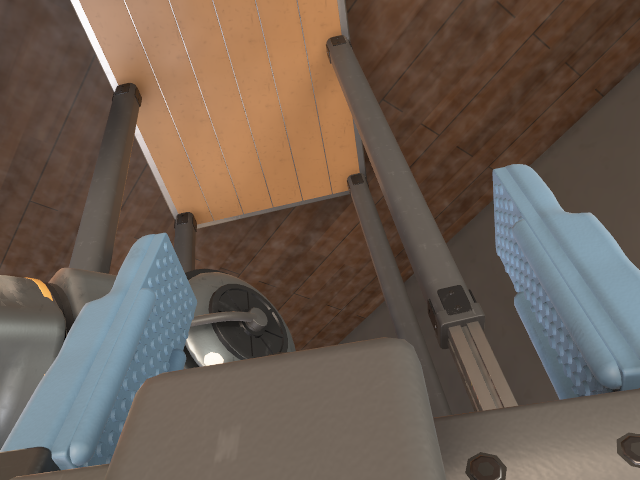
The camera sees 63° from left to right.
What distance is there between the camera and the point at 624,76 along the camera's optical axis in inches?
63.21

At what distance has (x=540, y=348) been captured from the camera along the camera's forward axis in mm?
120

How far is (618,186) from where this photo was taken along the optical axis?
1500 millimetres

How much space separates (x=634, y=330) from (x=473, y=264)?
1.824 metres

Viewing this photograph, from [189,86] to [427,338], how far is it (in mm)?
1195

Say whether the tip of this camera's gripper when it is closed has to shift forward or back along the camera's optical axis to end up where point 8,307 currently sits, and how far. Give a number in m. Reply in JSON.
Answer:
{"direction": "forward", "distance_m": 0.100}

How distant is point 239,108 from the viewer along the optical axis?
132.1 centimetres

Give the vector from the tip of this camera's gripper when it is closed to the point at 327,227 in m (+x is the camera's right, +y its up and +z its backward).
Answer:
(0.022, 0.044, -1.680)

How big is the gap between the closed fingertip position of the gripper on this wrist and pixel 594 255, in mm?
74

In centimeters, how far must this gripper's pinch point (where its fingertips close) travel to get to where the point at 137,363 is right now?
6.5

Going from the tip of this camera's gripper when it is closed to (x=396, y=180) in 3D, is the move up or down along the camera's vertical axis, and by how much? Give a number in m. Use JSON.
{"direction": "up", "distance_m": 0.094}

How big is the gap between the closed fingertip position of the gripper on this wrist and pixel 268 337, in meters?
0.230

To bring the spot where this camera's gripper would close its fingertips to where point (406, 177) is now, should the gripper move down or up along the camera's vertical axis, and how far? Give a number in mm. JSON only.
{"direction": "up", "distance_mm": 99}

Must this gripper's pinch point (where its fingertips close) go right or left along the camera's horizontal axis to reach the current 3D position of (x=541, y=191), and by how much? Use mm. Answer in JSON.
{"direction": "right", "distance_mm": 51}

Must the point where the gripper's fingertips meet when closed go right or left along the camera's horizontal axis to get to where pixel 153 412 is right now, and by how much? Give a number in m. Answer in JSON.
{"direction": "left", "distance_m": 0.021}

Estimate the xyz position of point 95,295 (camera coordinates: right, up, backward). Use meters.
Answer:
(-0.132, -0.033, -0.309)

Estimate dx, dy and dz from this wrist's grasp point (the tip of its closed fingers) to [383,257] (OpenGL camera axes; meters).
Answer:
(0.150, -0.042, -1.113)

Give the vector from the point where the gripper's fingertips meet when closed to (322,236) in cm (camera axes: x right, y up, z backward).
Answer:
(0.5, 1.3, -170.6)

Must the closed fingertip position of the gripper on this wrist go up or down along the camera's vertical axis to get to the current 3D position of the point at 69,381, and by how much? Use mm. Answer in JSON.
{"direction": "down", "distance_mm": 29}

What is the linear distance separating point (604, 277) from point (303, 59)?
4.085 ft
